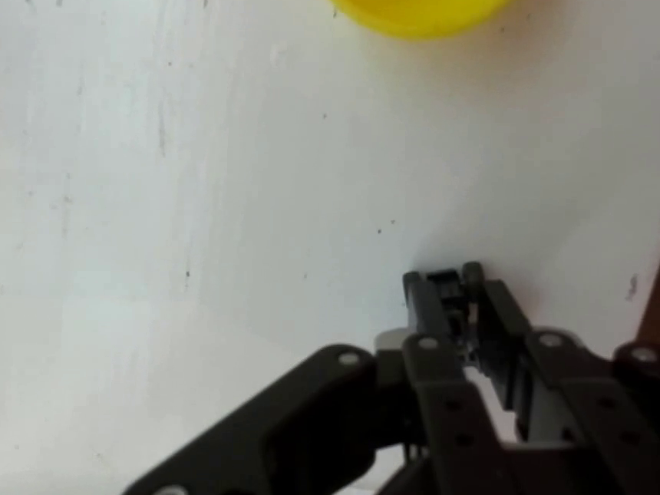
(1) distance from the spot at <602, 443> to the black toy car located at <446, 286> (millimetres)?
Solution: approximately 88 millimetres
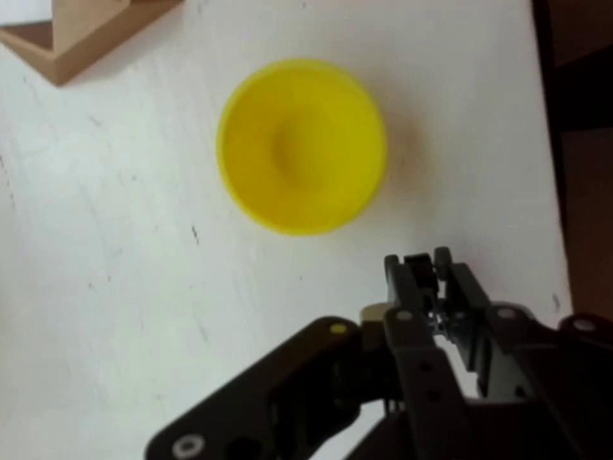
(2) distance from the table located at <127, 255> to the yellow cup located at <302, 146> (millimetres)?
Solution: approximately 91 millimetres
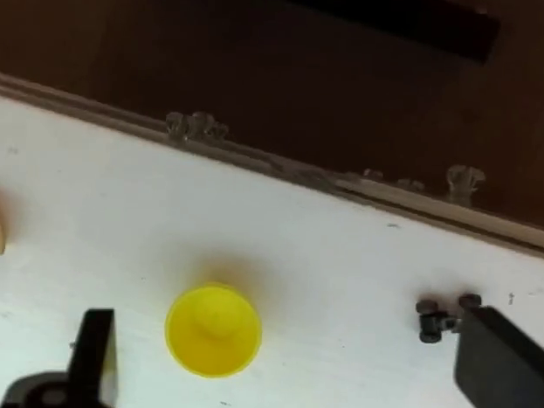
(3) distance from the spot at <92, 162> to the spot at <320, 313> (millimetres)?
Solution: approximately 175 millimetres
